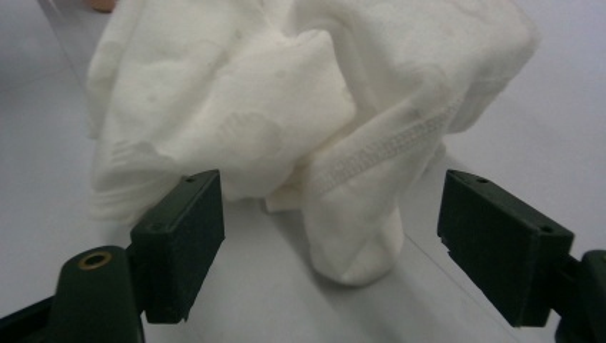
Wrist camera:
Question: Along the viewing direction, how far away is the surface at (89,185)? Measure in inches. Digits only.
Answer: 6.5

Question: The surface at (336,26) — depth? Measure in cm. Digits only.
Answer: 10.5

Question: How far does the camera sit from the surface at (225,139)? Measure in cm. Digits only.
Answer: 9.9

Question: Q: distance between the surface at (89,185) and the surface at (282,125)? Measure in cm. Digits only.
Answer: 12.6

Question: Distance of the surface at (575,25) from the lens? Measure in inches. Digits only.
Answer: 9.3

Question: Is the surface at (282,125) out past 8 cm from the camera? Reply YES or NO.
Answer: YES.

